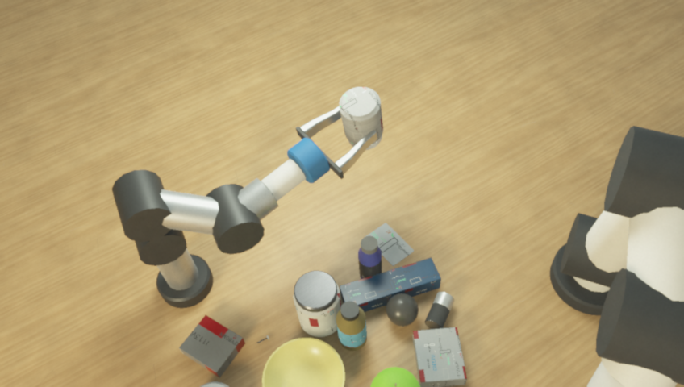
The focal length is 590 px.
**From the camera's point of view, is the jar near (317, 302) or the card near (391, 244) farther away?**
card

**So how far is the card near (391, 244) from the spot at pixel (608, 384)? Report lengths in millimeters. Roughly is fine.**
516

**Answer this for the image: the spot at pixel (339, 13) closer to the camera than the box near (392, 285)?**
No.

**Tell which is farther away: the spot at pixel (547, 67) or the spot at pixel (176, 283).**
spot at pixel (547, 67)

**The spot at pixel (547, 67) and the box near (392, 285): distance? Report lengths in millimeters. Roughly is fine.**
722

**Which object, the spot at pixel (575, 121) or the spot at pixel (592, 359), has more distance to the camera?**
spot at pixel (575, 121)

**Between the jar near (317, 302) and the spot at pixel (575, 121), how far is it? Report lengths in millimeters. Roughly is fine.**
745

